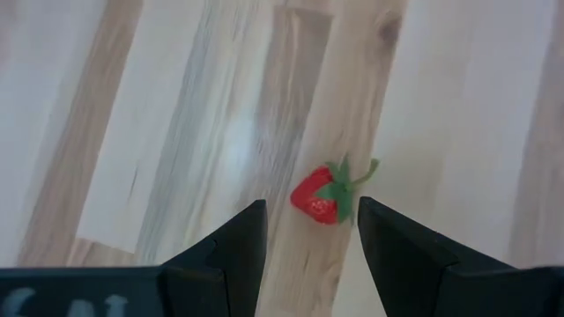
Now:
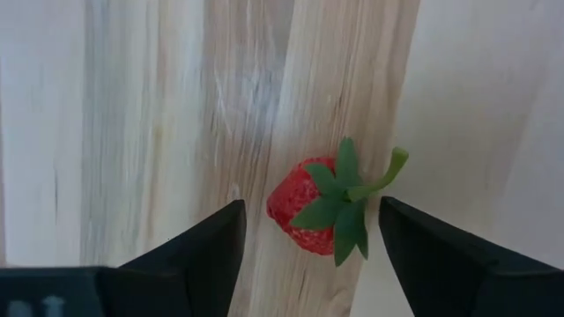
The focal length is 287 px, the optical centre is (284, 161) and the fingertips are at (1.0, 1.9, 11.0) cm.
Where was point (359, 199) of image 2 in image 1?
[350, 190]
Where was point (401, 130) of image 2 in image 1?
[376, 154]
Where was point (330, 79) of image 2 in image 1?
[335, 124]
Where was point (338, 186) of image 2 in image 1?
[338, 182]
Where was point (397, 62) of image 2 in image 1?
[374, 117]
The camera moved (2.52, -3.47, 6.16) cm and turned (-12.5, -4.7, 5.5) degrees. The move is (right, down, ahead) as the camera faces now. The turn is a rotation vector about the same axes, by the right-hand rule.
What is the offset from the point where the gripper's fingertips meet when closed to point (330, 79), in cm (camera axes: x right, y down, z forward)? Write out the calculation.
In image 1: (335, 124)
Lens distortion: small
Corrected for the turn = (335, 124) rotated by (12.5, 4.7, -5.5) degrees = (356, 50)
Parallax in y = 50 − 79 = -29 px
Pixels from centre = 50 − 161 = -111 px
Depth = (focal length × move down − pixels from centre × move ahead) ÷ parallax = (287 × (-3.47) − (-111) × 6.16) ÷ (-29) = (-995.89 − (-683.76)) ÷ (-29) = -312.13 ÷ (-29) = 10.8 cm
Right of the camera = (x − centre x) × depth ÷ focal length = (330 − 284) × 10.8 ÷ 287 = 1.7 cm
Down from the camera = (y − centre y) × depth ÷ focal length = (79 − 161) × 10.8 ÷ 287 = -3.1 cm
From the fingertips = (right, down, depth) − fingertips = (1.7, -3.1, 10.8) − (1.0, 1.9, 11.0) = (0.7, -5.0, -0.2) cm
Is that point where the fingertips would close? no
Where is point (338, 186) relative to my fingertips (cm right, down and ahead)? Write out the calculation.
In image 1: (338, 182)
Lens distortion: small
Corrected for the turn = (338, 182) rotated by (12.5, 4.7, -5.5) degrees = (362, 112)
Parallax in y = 112 − 186 = -74 px
Pixels from centre = 112 − 161 = -49 px
Depth = (focal length × move down − pixels from centre × move ahead) ÷ parallax = (287 × (-3.47) − (-49) × 6.16) ÷ (-74) = (-995.89 − (-301.84)) ÷ (-74) = -694.05 ÷ (-74) = 9.4 cm
Right of the camera = (x − centre x) × depth ÷ focal length = (338 − 284) × 9.4 ÷ 287 = 1.8 cm
Down from the camera = (y − centre y) × depth ÷ focal length = (186 − 161) × 9.4 ÷ 287 = 0.8 cm
From the fingertips = (right, down, depth) − fingertips = (1.8, 0.8, 9.4) − (1.0, 1.9, 11.0) = (0.8, -1.1, -1.6) cm
Is that point where the fingertips would close? maybe
